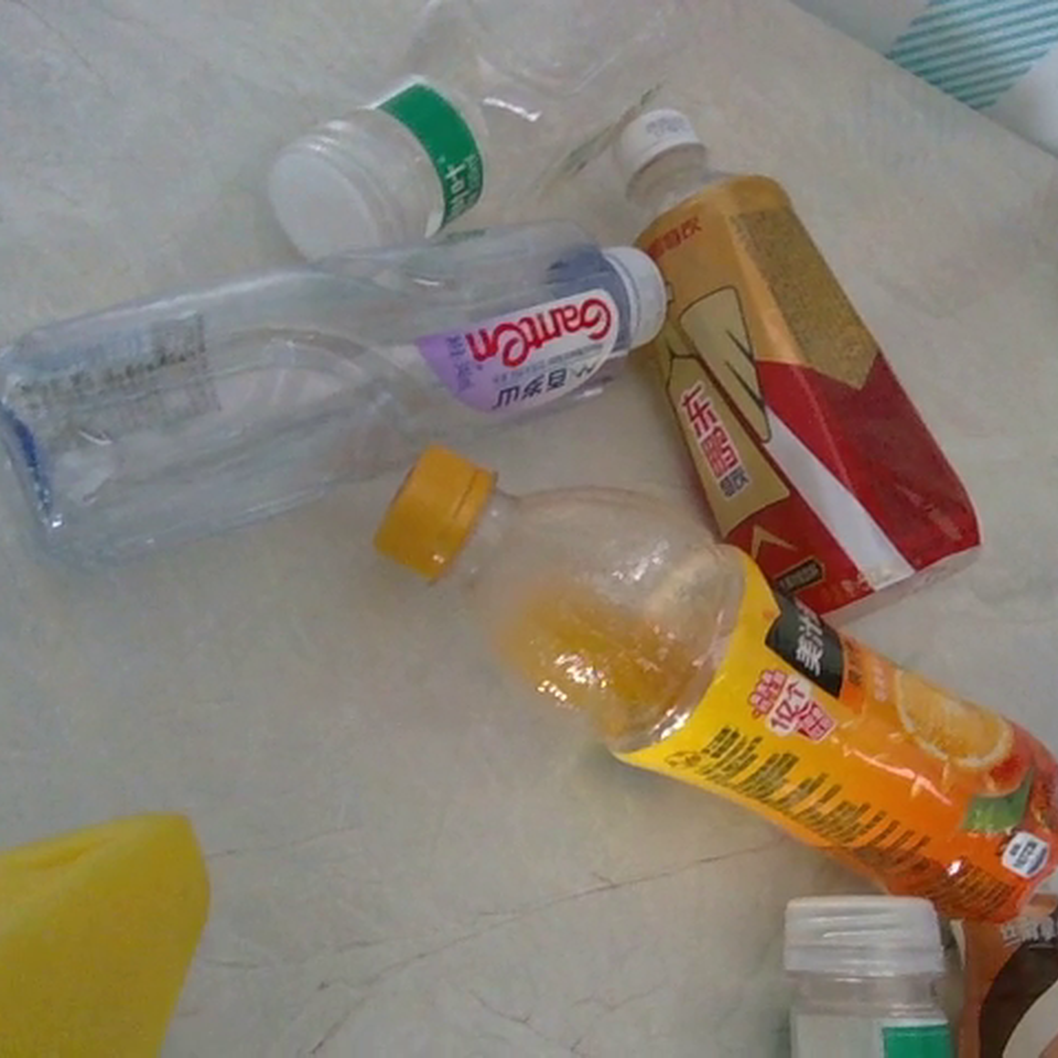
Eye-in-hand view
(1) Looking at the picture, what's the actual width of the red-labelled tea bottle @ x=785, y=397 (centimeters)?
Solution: About 6.4 cm
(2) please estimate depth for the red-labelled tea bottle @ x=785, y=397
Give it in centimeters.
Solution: About 25.4 cm
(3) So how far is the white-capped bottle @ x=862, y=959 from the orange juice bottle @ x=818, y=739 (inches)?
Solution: About 2.2 in
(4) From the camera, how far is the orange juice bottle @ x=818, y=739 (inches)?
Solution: About 8.5 in
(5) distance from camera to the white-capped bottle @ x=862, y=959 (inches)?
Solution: About 8.5 in
